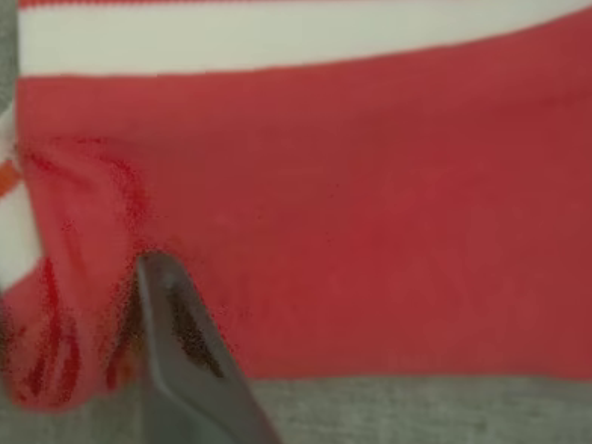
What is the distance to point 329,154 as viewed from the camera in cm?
10.9

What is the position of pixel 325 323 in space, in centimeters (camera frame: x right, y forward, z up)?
(0.3, 10.6, -1.4)

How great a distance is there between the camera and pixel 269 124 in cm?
10.6

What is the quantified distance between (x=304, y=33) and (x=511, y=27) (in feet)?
0.103

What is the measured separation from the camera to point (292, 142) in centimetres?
10.7

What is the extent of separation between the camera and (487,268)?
115mm

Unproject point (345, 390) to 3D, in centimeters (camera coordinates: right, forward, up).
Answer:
(0.6, 10.8, -2.3)

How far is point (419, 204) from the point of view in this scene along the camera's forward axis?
11.3 centimetres

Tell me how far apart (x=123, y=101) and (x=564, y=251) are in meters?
0.065

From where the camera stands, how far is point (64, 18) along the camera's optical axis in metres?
0.103

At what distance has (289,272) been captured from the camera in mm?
105

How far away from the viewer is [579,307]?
0.389 feet

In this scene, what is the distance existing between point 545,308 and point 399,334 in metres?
0.021

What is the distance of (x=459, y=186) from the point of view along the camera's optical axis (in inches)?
4.54

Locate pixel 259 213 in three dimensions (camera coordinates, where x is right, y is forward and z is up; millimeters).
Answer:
(-5, 104, 1)

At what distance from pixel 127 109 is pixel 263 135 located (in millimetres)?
19

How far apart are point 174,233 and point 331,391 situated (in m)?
0.030

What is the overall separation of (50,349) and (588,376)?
3.00 inches
